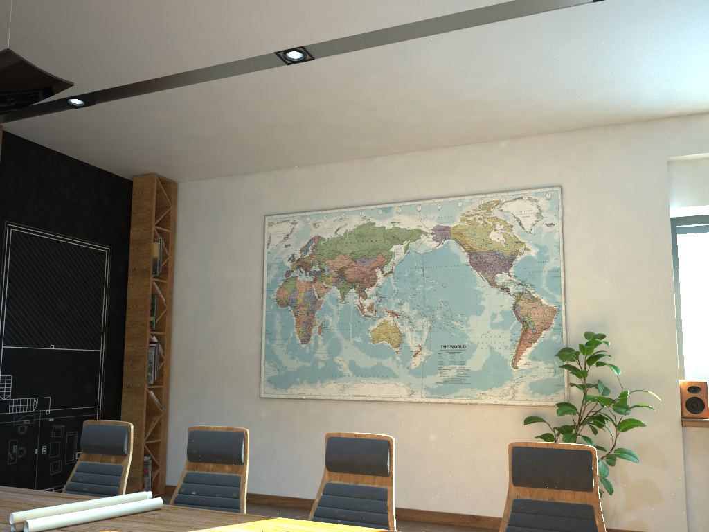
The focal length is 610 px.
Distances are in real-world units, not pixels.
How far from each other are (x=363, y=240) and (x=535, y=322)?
1955 millimetres

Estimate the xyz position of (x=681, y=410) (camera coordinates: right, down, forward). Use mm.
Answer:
(2813, 997, 5273)

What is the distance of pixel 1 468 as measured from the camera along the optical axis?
18.9 ft

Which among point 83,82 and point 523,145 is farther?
point 523,145

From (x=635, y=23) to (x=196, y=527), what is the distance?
13.1ft

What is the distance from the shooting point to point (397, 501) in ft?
19.9

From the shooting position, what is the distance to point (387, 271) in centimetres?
637

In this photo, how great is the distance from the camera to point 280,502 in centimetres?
652

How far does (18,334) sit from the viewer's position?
597cm

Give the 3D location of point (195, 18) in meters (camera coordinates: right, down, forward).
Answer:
(-1.03, -1.79, 3.99)

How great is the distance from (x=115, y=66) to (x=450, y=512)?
15.9 feet

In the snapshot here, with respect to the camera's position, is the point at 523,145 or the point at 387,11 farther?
the point at 523,145

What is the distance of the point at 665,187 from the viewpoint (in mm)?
5455

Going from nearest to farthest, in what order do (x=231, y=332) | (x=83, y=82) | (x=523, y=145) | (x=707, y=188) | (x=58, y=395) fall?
(x=83, y=82), (x=707, y=188), (x=523, y=145), (x=58, y=395), (x=231, y=332)

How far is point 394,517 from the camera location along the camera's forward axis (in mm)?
3034

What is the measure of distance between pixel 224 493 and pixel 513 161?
4.21 meters

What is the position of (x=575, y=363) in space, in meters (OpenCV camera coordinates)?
(2.01, 0.63, 5.58)

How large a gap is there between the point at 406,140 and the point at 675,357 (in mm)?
3167

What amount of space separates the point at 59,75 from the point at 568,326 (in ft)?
15.7

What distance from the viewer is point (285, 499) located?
650cm

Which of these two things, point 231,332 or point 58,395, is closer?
point 58,395

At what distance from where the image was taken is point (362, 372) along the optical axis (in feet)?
20.8

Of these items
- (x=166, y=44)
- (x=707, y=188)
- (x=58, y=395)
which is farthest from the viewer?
(x=58, y=395)
